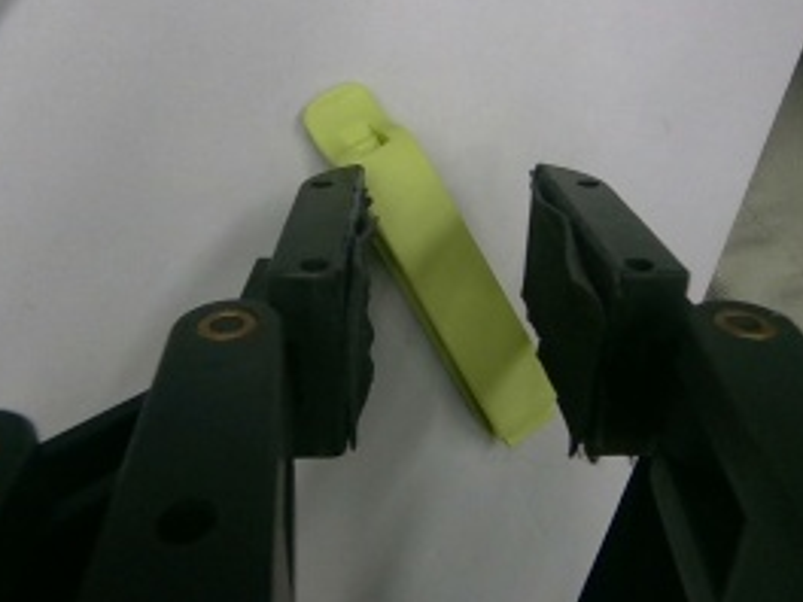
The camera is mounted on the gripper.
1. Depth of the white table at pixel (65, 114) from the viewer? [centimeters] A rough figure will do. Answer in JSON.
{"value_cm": 11}
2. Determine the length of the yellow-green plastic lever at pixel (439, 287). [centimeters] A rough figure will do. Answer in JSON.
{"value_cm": 7}
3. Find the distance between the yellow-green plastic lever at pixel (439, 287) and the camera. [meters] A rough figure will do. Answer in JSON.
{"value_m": 0.11}
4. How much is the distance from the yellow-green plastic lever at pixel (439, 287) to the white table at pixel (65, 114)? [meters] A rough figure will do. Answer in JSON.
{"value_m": 0.07}
